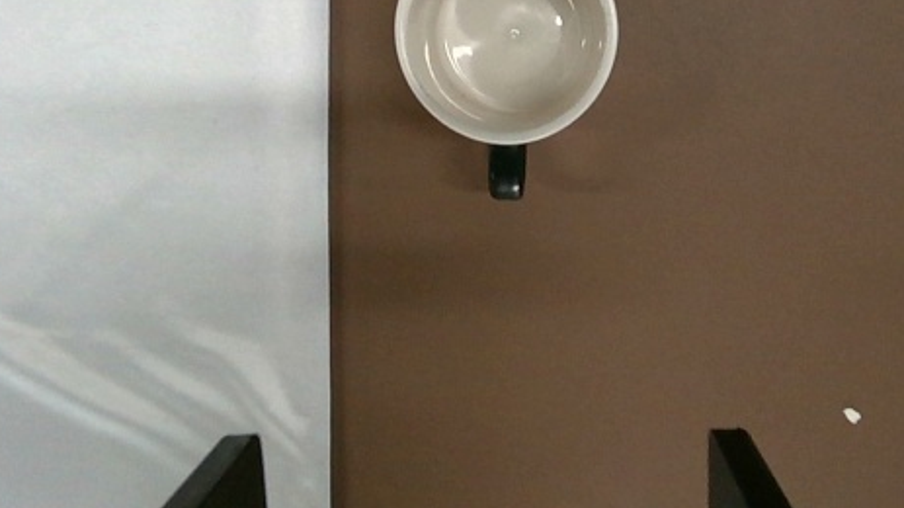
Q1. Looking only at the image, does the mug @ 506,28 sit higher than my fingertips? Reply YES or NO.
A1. YES

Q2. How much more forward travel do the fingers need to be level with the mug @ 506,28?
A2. 9.0 inches

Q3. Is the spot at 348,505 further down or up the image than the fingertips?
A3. down

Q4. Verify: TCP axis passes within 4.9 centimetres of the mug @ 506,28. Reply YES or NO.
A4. NO

